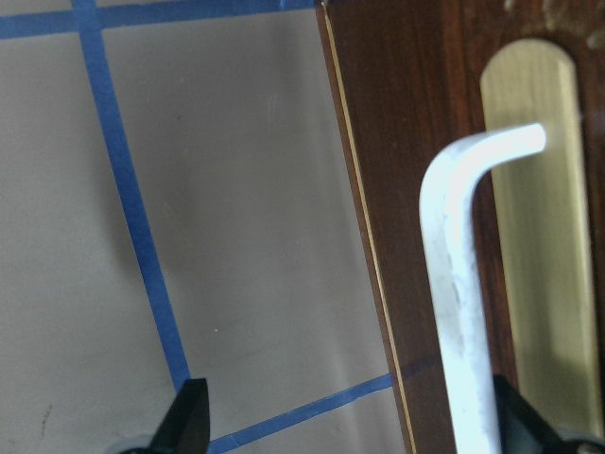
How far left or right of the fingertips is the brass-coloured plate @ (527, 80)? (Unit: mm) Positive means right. 49
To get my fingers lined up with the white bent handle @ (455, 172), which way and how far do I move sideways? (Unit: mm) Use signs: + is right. 27
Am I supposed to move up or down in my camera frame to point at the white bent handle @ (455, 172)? up
